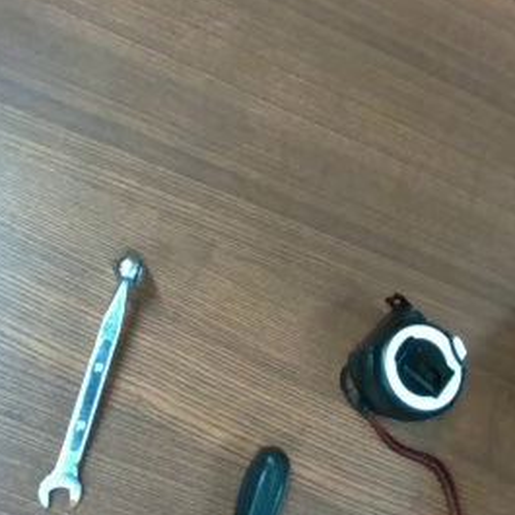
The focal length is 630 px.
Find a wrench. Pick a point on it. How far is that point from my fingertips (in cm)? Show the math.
Where the fingertips would meet: pixel (230, 468), depth ≈ 9.5 cm
Wrench: pixel (131, 271), depth ≈ 33.8 cm
Ahead = object depth − fingertip depth = 33.8 − 9.5 = 24.3 cm
Right of the fingertips ≈ -5.6 cm
Down from the fingertips ≈ -2.0 cm
Distance = √(ahead² + right² + down²) = √(24.3² + (-5.6)² + (-2.0)²) = 25.0 cm
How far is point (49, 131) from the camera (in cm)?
35.5
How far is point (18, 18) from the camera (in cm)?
37.0
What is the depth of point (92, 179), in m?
0.353
